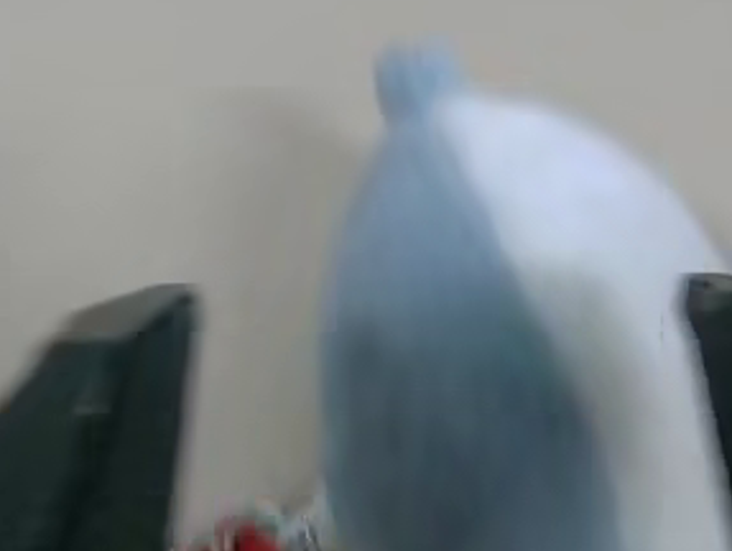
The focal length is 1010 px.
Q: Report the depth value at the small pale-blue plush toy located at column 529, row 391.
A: 12.0 cm
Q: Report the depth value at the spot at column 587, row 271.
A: 12.5 cm
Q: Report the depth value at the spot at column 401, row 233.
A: 13.2 cm
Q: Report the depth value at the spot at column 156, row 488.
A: 8.9 cm
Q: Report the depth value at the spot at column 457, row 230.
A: 12.8 cm
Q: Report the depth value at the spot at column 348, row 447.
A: 13.2 cm
